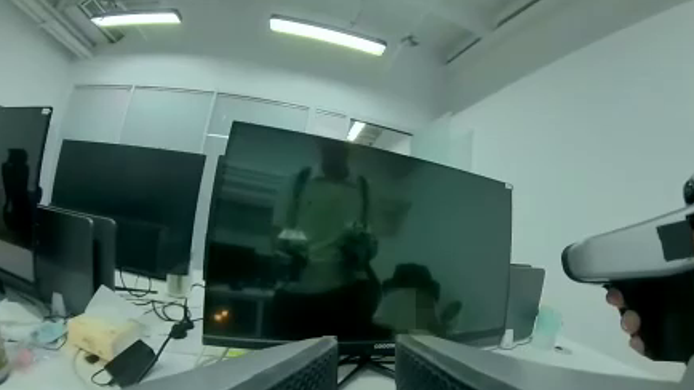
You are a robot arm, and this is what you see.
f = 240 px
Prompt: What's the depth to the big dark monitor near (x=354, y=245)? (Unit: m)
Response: 0.398

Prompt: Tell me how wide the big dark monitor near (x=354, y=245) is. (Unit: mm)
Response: 360

